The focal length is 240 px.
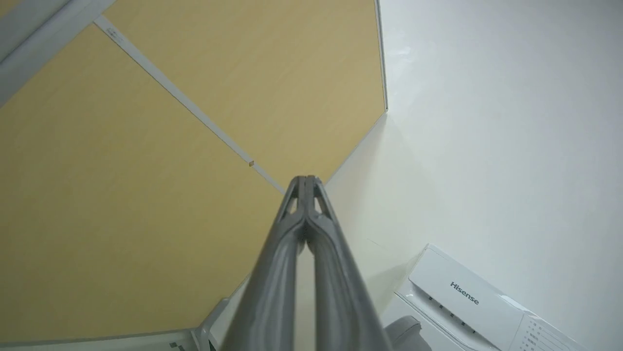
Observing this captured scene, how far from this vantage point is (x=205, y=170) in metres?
0.667

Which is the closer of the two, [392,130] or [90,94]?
[90,94]

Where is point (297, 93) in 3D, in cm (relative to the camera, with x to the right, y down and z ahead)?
(-3.9, -23.8, 75.7)

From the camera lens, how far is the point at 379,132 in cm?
124.1

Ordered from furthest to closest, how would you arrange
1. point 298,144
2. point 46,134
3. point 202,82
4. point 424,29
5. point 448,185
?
point 424,29
point 448,185
point 298,144
point 202,82
point 46,134

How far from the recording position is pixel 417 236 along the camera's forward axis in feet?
3.234

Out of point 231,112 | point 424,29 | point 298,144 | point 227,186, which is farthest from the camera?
point 424,29

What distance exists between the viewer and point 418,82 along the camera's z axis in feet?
4.272

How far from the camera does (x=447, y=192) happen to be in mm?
1019

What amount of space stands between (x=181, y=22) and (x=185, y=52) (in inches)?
2.16

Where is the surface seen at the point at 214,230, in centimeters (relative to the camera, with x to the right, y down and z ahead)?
(-33.1, 21.5, 82.4)

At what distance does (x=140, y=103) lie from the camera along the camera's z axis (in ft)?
1.555

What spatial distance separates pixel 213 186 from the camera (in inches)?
28.18

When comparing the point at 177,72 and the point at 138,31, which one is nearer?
the point at 138,31

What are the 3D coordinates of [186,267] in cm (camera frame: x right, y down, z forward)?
(-43.2, 34.7, 82.5)

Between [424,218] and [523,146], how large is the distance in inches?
21.14

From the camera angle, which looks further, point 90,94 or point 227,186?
point 227,186

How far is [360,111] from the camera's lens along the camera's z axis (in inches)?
42.31

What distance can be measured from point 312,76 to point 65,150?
0.634 m

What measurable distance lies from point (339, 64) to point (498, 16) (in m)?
1.247

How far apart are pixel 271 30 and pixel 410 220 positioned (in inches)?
34.86

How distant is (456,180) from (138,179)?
1146 mm

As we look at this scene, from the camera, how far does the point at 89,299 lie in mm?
620
